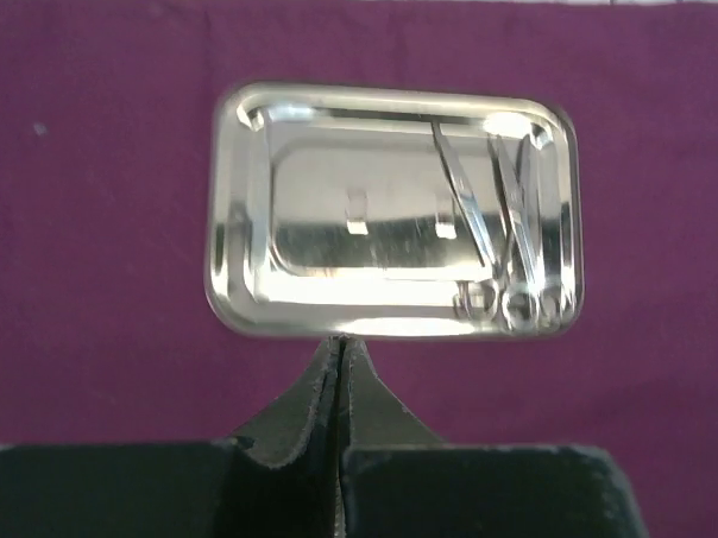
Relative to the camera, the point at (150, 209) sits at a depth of 29.4 centimeters.
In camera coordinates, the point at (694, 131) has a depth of 34.3 centimeters.
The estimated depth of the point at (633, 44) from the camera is 34.6 centimeters.
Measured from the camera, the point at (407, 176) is 31.3 centimeters away.
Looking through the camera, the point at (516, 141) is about 32.3 centimeters away.
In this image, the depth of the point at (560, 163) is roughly 32.2 centimeters.
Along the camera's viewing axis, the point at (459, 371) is 30.2 centimeters out.
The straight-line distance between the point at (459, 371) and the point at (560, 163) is 16.2 centimeters.
